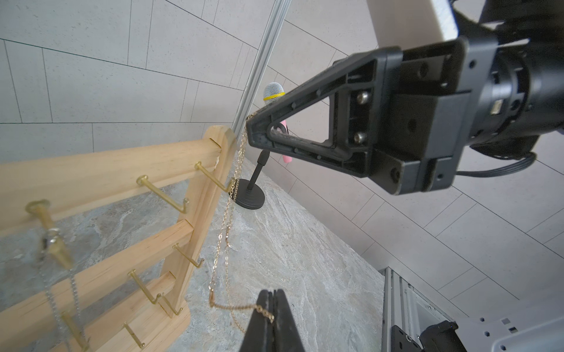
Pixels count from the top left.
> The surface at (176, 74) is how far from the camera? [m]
Approximately 0.489 meters.
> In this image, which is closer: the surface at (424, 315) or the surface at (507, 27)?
The surface at (507, 27).
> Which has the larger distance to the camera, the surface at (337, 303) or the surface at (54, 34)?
The surface at (337, 303).
